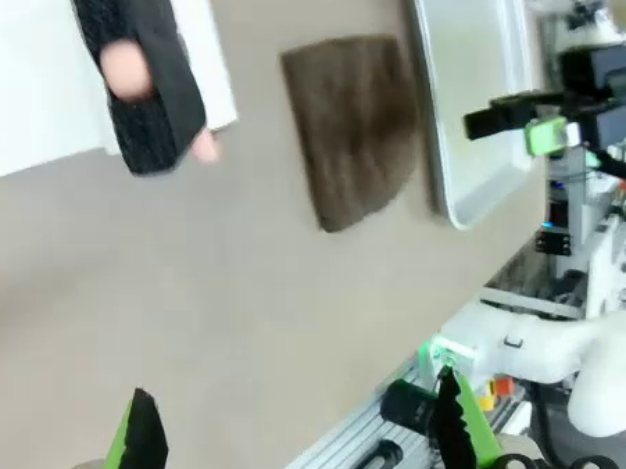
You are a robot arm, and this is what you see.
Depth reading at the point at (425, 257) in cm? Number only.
60.0
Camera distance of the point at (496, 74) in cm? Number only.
69.5
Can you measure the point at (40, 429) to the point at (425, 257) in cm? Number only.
46.2
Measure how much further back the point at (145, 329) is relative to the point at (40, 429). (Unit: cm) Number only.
5.6
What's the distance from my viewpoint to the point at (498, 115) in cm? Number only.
41.5
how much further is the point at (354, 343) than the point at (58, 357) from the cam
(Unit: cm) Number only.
23.0
